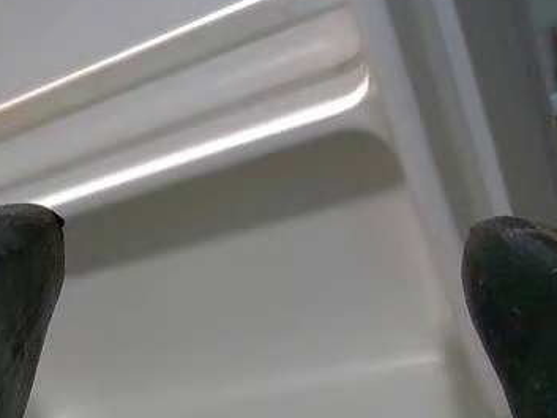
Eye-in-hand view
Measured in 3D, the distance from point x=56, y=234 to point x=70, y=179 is 26.1 centimeters.
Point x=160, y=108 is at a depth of 31.9 centimeters.
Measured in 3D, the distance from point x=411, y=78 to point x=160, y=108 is 12.5 centimeters.
